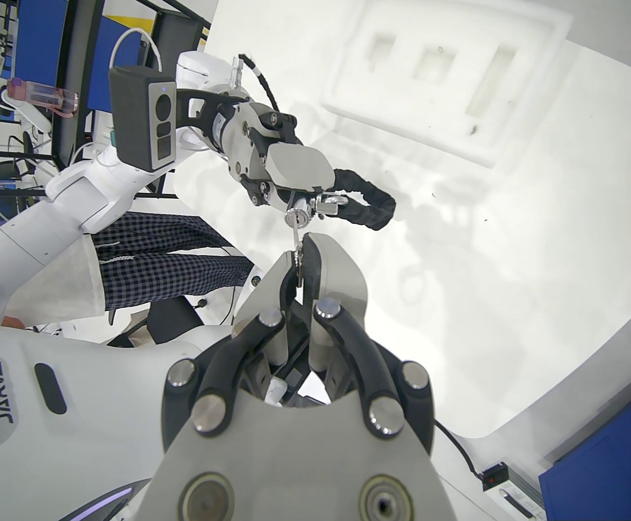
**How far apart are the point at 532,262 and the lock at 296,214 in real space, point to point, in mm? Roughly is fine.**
approx 378 millimeters

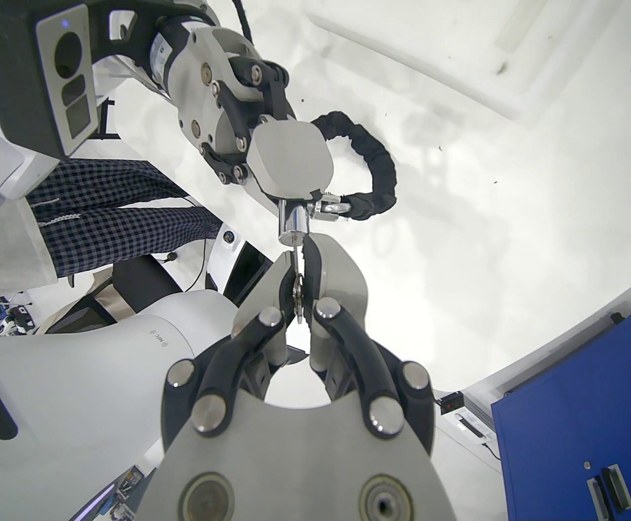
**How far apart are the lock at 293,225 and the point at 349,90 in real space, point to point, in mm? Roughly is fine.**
approx 307 millimeters

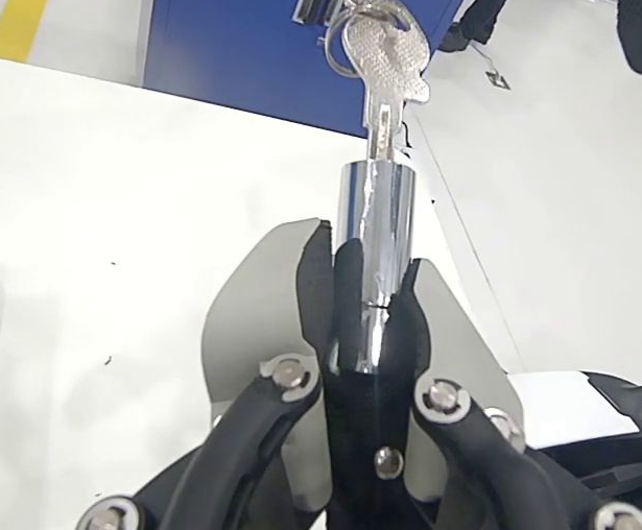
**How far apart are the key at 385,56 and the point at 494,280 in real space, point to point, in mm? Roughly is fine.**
approx 1582 millimeters

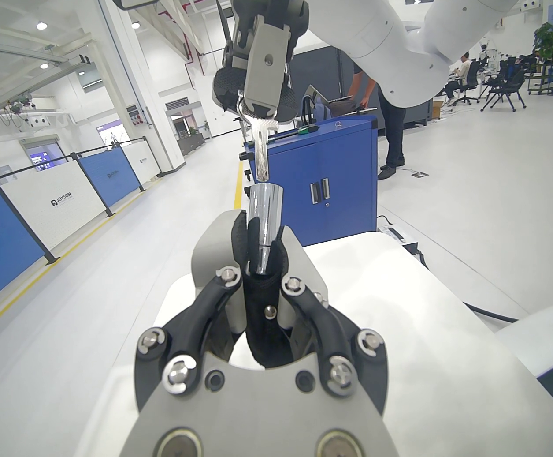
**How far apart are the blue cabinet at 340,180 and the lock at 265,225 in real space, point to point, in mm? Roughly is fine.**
approx 1072 millimeters

